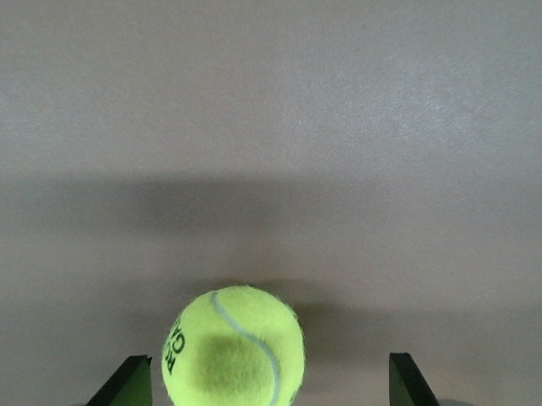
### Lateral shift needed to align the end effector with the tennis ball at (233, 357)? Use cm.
1.5 to the left

